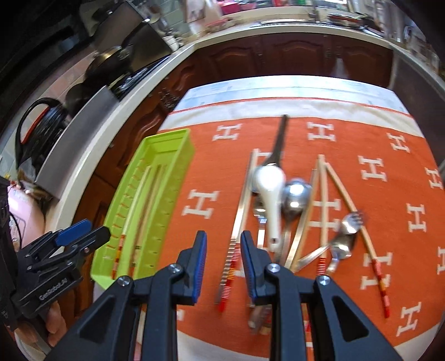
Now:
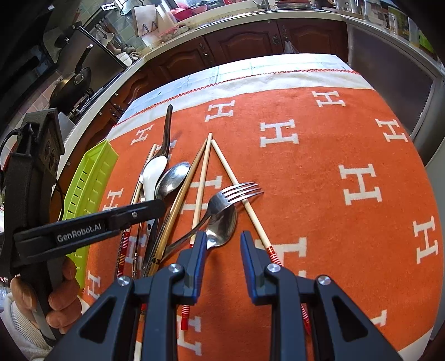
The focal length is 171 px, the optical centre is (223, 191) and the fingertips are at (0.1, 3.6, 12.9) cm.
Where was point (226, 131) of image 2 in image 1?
[333, 156]
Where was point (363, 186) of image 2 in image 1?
[418, 220]
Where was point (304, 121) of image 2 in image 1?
[387, 162]
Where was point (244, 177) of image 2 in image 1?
[357, 204]
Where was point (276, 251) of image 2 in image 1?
[377, 261]
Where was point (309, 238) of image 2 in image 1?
[392, 253]
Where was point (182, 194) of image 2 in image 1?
[308, 211]
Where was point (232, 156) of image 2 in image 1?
[344, 182]
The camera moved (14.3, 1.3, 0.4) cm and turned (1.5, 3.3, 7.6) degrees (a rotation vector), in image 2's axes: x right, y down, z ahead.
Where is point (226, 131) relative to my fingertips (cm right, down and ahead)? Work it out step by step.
In image 1: (333, 156)
Lens distortion: too large to triangulate
Depth by eye ≈ 22.2 cm
Right of the camera ≈ 0.4 cm
Down from the camera ≈ -8.1 cm
Offset = (right, down, depth) − fingertips = (0.4, -8.1, 22.2) − (0.1, 3.6, 12.9) = (0.3, -11.7, 9.3) cm
Would closing now pinch that exact spot? no
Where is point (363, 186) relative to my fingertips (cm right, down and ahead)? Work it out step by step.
In image 1: (418, 220)
Lens distortion: too large to triangulate
Depth by eye ≈ 12.6 cm
Right of the camera ≈ 14.0 cm
Down from the camera ≈ -0.5 cm
Offset = (right, down, depth) − fingertips = (14.0, -0.5, 12.6) − (0.1, 3.6, 12.9) = (13.9, -4.1, -0.3) cm
Would closing now pinch that exact spot? no
